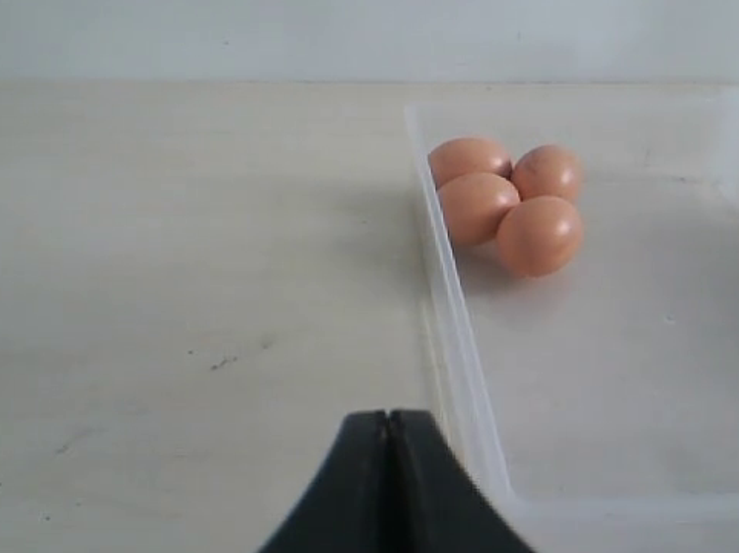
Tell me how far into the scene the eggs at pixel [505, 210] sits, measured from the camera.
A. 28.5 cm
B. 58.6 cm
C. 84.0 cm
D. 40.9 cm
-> D
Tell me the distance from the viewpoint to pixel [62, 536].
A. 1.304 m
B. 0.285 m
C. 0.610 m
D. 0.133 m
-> B
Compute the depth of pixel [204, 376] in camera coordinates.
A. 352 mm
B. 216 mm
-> A
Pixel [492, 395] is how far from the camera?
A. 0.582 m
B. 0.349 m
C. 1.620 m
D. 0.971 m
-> B
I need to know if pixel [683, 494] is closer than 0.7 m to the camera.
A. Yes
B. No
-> A
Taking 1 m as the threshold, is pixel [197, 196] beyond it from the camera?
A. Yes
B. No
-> B
